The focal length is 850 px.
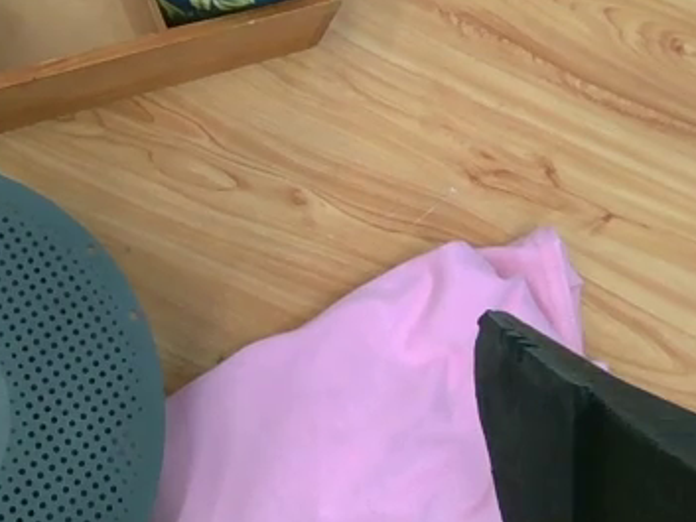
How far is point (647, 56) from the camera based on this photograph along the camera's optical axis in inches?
19.82

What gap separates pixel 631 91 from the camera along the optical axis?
494 millimetres

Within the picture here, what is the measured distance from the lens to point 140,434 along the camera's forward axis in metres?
0.307

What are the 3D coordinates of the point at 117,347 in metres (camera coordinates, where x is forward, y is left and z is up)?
(0.311, 0.086, -0.032)

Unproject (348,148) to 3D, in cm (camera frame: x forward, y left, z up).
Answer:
(43.3, 0.1, 5.8)

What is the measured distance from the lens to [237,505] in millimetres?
348

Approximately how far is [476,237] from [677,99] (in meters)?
0.159

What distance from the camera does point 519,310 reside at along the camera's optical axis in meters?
0.403

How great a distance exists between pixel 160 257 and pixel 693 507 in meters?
0.334

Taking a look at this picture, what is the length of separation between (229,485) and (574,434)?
0.865 feet

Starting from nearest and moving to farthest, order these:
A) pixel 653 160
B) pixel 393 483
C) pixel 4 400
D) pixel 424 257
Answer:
pixel 4 400 → pixel 393 483 → pixel 424 257 → pixel 653 160

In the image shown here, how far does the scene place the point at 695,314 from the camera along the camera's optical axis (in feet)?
1.545

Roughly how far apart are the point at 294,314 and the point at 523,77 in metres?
0.189

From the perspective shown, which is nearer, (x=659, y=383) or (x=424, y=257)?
(x=424, y=257)

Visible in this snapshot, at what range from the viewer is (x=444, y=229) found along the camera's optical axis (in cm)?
43.8

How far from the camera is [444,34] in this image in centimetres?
46.6

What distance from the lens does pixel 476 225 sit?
444 mm

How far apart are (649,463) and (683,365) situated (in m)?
0.401

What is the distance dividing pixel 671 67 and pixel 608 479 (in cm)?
45.9

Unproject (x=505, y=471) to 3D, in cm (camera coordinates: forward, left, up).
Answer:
(13.6, -2.4, -3.2)

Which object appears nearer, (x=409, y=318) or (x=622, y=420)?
(x=622, y=420)

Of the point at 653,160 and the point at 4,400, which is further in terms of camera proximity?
the point at 653,160

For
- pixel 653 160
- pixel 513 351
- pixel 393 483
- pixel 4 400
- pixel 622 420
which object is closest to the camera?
pixel 622 420
